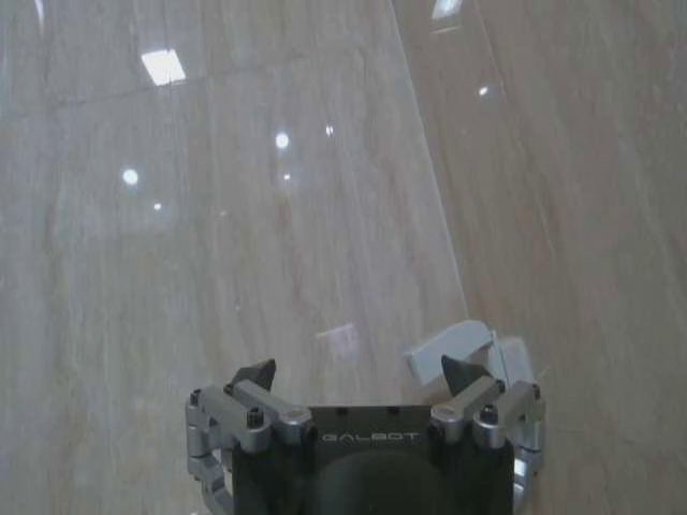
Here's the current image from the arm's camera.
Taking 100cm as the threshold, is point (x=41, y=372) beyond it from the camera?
No

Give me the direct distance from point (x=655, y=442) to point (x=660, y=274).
Roughly 12.6cm in a straight line.

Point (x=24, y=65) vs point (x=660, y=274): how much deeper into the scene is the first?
38.7cm.

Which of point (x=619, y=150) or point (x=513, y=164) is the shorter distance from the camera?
point (x=619, y=150)

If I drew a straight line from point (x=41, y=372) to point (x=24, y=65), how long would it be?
Straight line: 45.9cm.

